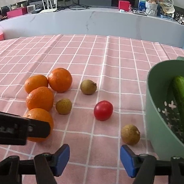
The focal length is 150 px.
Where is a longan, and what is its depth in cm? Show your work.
Location: (130, 134)
Edge pixels: (130, 124), (130, 145)
Span in pixels = 145 - 124 = 21 px
Real span ~ 2.7 cm
Distance = focal length * real span / span in pixels = 150 * 2.7 / 21 = 19.3 cm
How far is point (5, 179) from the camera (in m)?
0.06
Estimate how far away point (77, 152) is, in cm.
18.3
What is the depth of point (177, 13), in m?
1.28
